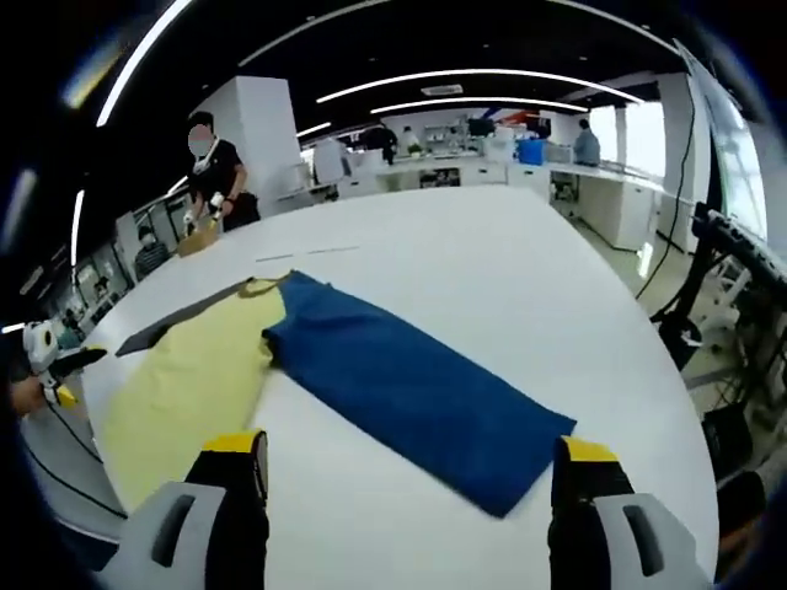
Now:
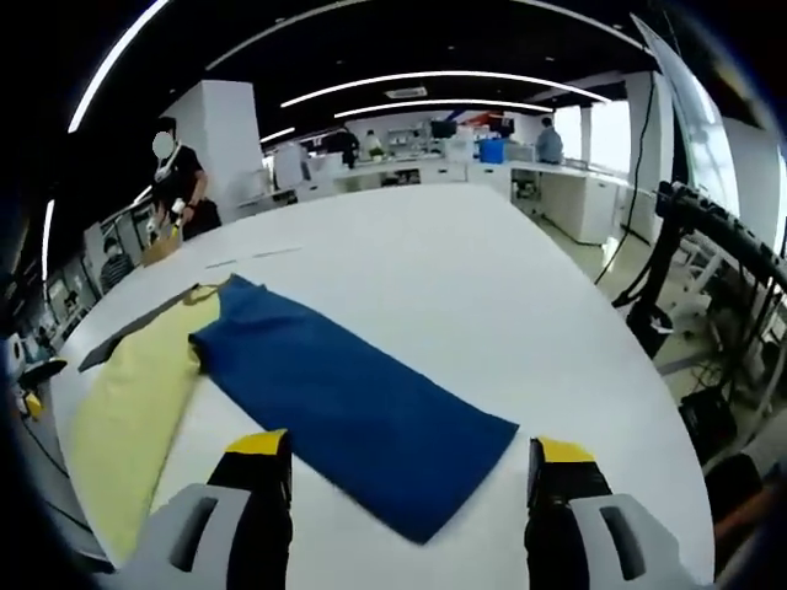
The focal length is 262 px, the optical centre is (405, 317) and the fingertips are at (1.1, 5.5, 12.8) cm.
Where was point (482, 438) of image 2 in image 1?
[544, 430]
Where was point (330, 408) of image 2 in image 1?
[410, 402]
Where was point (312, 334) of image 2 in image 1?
[389, 334]
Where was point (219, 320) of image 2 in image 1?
[288, 316]
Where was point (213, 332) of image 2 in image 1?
[287, 328]
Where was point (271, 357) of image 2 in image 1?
[348, 354]
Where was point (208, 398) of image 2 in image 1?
[282, 392]
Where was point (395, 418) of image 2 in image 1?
[470, 410]
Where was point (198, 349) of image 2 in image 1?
[272, 344]
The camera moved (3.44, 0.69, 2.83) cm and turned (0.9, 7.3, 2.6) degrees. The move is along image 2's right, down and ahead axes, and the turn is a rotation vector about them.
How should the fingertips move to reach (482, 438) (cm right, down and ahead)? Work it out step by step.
Same point in image 1: (544, 430)
Lens distortion: too large to triangulate
Depth ≈ 13.6 cm
Right of the camera ≈ 4.5 cm
Down from the camera ≈ 7.0 cm
From the fingertips = (right, down, depth) − fingertips = (4.5, 7.0, 13.6) − (1.1, 5.5, 12.8) = (3.4, 1.5, 0.8) cm
Between the fingers? maybe
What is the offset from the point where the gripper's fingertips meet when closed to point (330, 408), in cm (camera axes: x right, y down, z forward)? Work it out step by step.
Same point in image 1: (410, 402)
Lens distortion: too large to triangulate
Depth ≈ 16.4 cm
Right of the camera ≈ -5.1 cm
Down from the camera ≈ 6.2 cm
From the fingertips = (right, down, depth) − fingertips = (-5.1, 6.2, 16.4) − (1.1, 5.5, 12.8) = (-6.2, 0.7, 3.6) cm
Between the fingers? no
